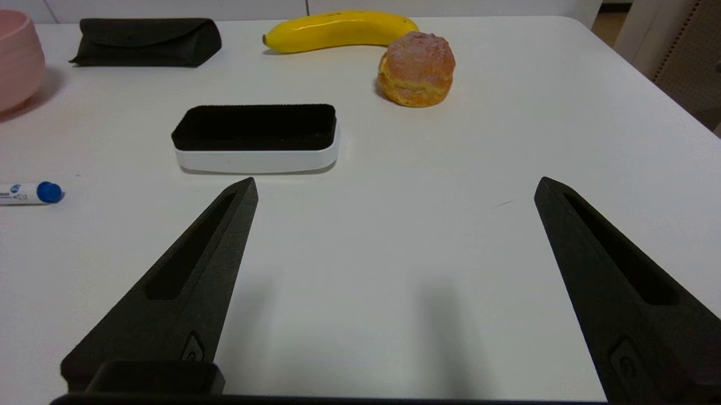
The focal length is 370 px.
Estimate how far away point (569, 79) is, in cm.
40.3
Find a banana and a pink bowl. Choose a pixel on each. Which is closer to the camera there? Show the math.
Banana: pixel (346, 27), depth ≈ 46.0 cm
Pink bowl: pixel (21, 51), depth ≈ 34.2 cm
Comparison: 34.2 < 46.0
Closer to the camera: pink bowl
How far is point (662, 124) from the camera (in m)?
0.332
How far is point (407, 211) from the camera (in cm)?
25.9
